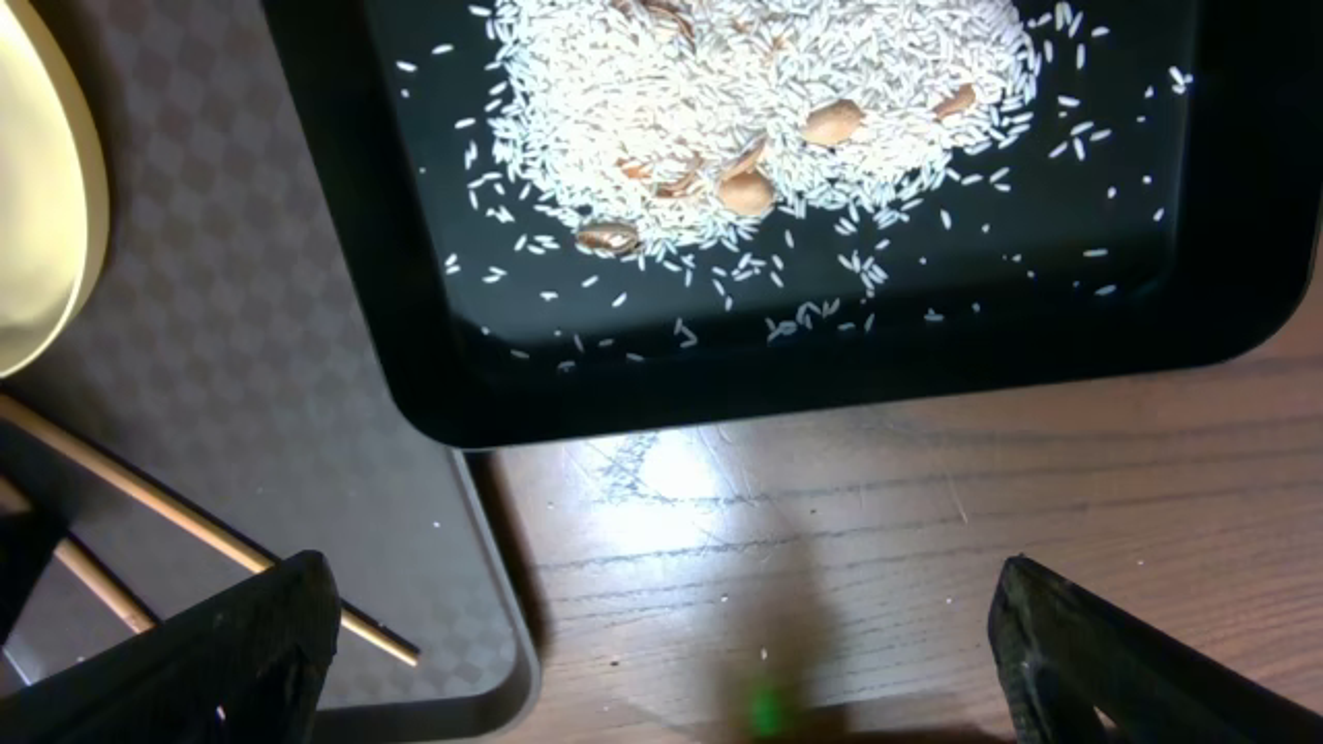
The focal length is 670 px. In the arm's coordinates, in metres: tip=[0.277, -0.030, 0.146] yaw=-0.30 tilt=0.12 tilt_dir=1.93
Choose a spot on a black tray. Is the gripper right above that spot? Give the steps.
Black tray: pixel (1206, 269)
Where the gripper would land: (689, 323)
Error right in the image ≈ 0.162 m
Error up in the image ≈ 0.026 m
Image right, in the arm's axes = (cos(yaw), sin(yaw)) = (cos(-0.30), sin(-0.30)) = (0.955, -0.296)
Image up, in the arm's axes = (-sin(yaw), cos(yaw)) = (0.296, 0.955)
Move = error right * image right + error up * image up = 0.162 * (0.955, -0.296) + 0.026 * (0.296, 0.955) = (0.162, -0.023) m
New position = tip + move = (0.277, -0.030) + (0.162, -0.023) = (0.439, -0.053) m
Length of the move = sqrt(0.162^2 + (-0.023)^2) = 0.164 m
Lined up (within 0.02 m)? 0.164 >= 0.02, so no
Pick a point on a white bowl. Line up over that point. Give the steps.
White bowl: pixel (52, 166)
Where the gripper would land: (689, 323)
Error right in the image ≈ -0.232 m
Error up in the image ≈ 0.054 m
Image right, in the arm's axes = (cos(yaw), sin(yaw)) = (cos(-0.30), sin(-0.30)) = (0.955, -0.296)
Image up, in the arm's axes = (-sin(yaw), cos(yaw)) = (0.296, 0.955)
Move = error right * image right + error up * image up = -0.232 * (0.955, -0.296) + 0.054 * (0.296, 0.955) = (-0.206, 0.120) m
New position = tip + move = (0.277, -0.030) + (-0.206, 0.120) = (0.071, 0.090) m
Length of the move = sqrt((-0.206)^2 + 0.120^2) = 0.238 m
Lined up to begin with (within 0.02 m)? 0.238 >= 0.02, so no
